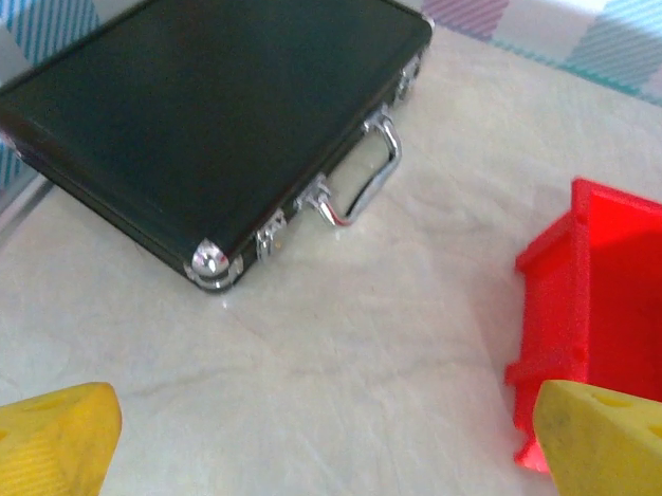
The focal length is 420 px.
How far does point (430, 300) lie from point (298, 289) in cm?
9.9

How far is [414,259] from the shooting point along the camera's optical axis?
0.324m

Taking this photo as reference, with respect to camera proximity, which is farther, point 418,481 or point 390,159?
point 390,159

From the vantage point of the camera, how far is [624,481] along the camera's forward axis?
0.226ft

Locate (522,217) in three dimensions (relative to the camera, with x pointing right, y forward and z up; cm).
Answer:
(16.4, 35.6, 2.6)

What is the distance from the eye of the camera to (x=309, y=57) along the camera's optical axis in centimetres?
31.8

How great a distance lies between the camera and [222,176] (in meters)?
0.260

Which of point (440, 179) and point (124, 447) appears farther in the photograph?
point (440, 179)

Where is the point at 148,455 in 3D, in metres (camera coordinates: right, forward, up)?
(-0.108, 0.242, -0.123)

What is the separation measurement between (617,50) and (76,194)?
53.6 centimetres

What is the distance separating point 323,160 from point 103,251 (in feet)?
0.565

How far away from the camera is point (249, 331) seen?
283 millimetres

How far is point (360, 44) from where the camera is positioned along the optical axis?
1.089 ft

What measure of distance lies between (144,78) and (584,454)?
0.317m

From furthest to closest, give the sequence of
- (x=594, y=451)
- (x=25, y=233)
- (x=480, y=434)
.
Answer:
(x=25, y=233), (x=480, y=434), (x=594, y=451)

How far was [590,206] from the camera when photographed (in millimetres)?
269

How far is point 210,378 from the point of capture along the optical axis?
0.266 meters

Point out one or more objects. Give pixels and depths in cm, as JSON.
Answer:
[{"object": "silver handle", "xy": [361, 184], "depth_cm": 34.7}, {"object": "bins", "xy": [583, 299], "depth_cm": 23.7}]
